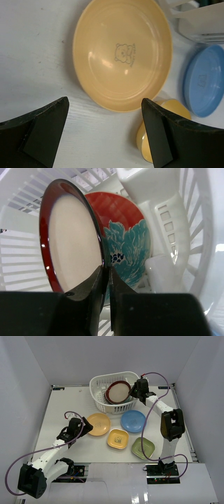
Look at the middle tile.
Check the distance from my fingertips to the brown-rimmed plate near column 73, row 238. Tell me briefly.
About 9.3 centimeters straight-line.
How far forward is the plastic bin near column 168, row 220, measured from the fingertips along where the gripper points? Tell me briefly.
Around 11.5 centimeters forward.
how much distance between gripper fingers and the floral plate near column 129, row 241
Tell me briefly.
11.1 centimeters in a straight line.
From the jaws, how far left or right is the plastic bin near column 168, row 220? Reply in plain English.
10.4 centimeters to the right to line up with the plastic bin near column 168, row 220.
